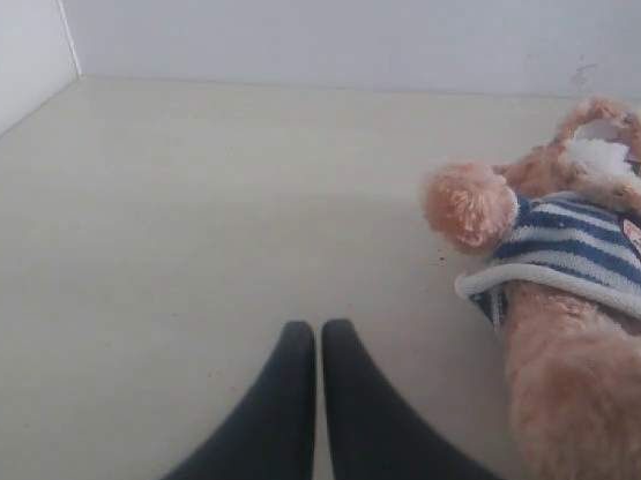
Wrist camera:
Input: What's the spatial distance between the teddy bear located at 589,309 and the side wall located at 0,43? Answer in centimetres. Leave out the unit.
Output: 59.1
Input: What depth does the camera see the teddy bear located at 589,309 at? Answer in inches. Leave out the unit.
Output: 10.3
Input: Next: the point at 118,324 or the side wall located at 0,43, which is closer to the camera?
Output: point at 118,324
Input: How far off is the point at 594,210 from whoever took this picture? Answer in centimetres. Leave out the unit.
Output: 30.8
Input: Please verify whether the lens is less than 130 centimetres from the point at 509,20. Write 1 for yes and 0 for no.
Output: 1
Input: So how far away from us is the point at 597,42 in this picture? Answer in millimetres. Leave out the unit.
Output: 592
